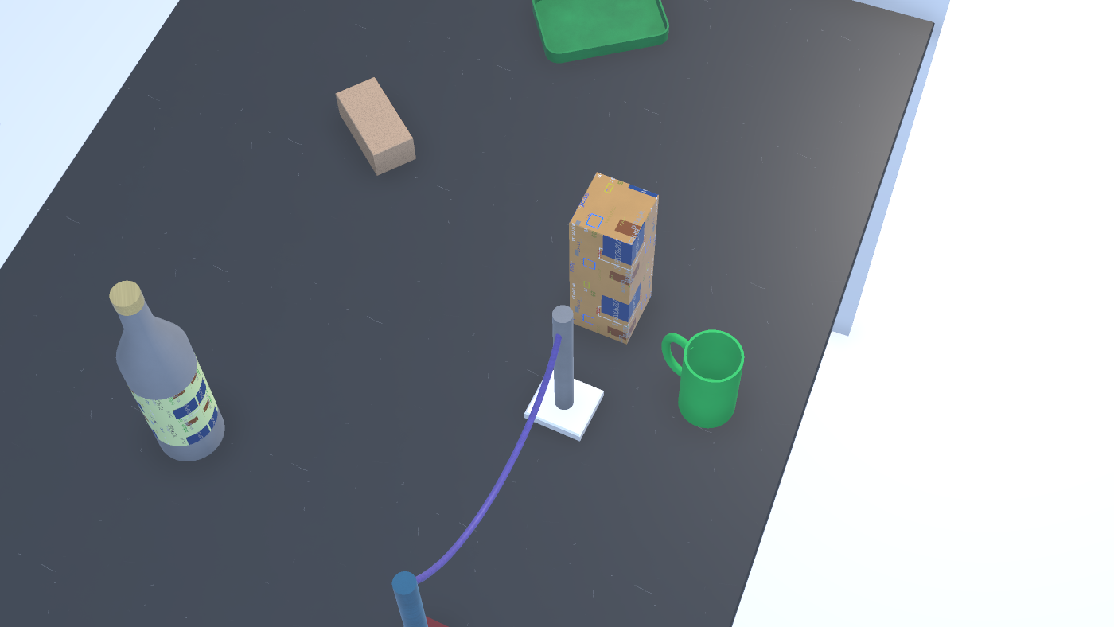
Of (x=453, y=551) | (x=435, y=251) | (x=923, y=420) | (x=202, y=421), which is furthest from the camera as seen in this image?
(x=923, y=420)

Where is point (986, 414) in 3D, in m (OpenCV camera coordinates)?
(0.748, 0.177, 2.693)

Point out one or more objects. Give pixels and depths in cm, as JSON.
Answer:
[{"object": "box", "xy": [612, 256], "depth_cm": 166.9}, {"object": "bottle", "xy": [165, 379], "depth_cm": 158.7}]

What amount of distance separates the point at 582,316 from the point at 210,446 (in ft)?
1.476

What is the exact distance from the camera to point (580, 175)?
6.368 ft

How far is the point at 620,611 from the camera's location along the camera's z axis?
164.9cm

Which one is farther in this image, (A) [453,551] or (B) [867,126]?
(B) [867,126]

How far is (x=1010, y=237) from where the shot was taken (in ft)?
9.450

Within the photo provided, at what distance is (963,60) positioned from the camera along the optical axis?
309.9 centimetres

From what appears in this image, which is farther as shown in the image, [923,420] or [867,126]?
[923,420]

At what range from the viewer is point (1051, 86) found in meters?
3.062

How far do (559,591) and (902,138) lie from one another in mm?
974

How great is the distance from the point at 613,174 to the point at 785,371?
13.51 inches

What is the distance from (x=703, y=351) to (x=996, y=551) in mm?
1066

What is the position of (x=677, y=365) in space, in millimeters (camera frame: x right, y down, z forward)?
(138, 59, 1764)

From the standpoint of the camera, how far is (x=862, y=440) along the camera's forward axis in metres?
2.671

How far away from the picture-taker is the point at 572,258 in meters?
1.708

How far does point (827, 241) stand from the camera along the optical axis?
1.886 meters
